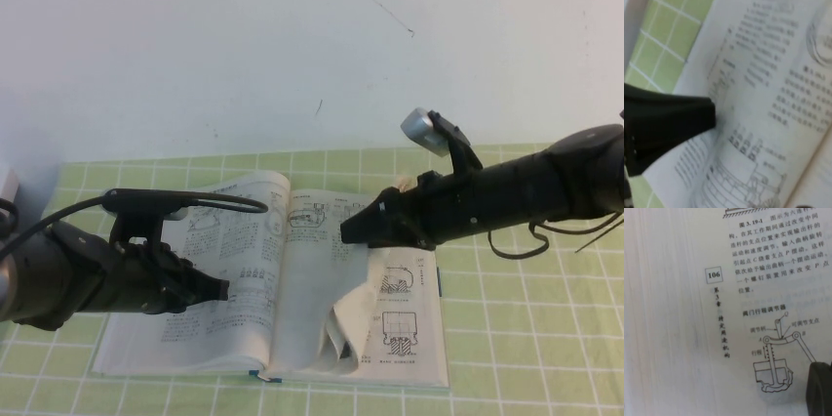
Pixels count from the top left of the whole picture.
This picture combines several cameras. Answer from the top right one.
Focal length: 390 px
Q1. Determine whether the surface at (812, 110) is located at a distance greater than 18 inches from the camera. Reply YES or NO.
A1. NO.

Q2. Determine whether the surface at (743, 56) is located at a distance greater than 20 inches from the camera. Reply YES or NO.
A2. NO.

Q3. Determine whether the surface at (822, 203) is located at a distance greater than 22 inches from the camera. Reply YES or NO.
A3. NO.

Q4. Determine whether the surface at (685, 168) is located at a distance greater than 6.1 inches from the camera. Reply YES or NO.
A4. YES.

Q5. Determine whether the surface at (725, 66) is located at a distance greater than 6 inches from the camera. Reply YES or NO.
A5. YES.

Q6. Determine whether the surface at (807, 128) is located at a distance greater than 20 inches from the camera. Reply YES or NO.
A6. NO.

